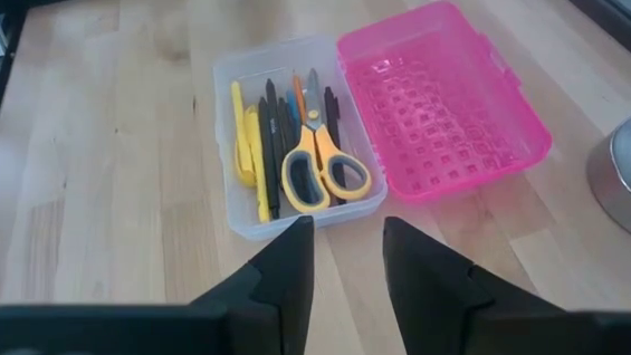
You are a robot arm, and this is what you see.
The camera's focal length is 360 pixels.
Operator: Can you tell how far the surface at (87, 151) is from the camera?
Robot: 15.2 inches
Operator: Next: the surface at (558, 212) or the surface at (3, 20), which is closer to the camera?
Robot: The surface at (558, 212)
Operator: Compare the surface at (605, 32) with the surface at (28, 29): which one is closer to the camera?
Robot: The surface at (605, 32)
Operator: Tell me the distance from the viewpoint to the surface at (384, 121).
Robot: 14.7 inches
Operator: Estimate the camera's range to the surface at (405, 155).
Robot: 13.7 inches
